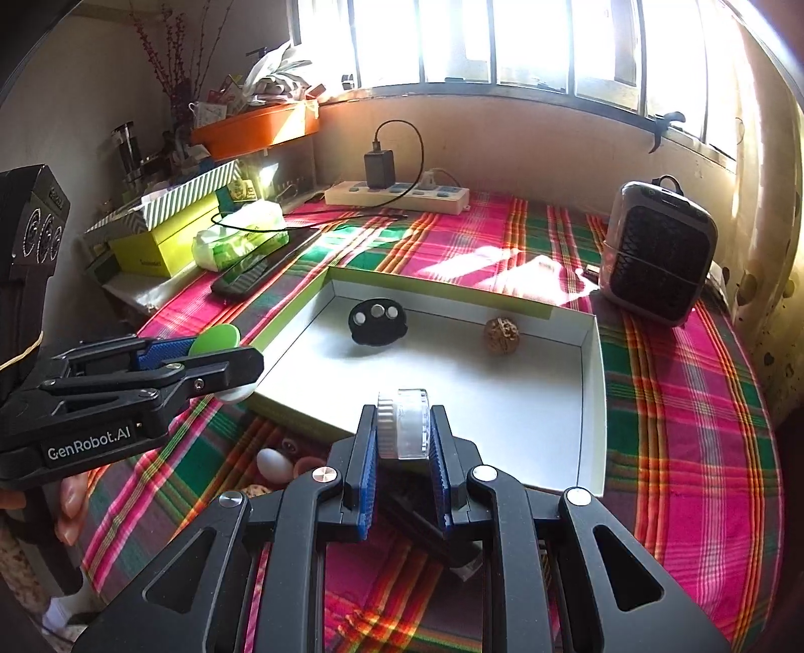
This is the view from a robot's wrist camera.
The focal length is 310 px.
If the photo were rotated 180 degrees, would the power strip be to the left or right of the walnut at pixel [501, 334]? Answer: Right.
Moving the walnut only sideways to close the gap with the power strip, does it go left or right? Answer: Left.
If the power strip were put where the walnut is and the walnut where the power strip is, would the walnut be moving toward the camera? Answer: No.
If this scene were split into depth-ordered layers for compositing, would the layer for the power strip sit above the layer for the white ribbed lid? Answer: No.
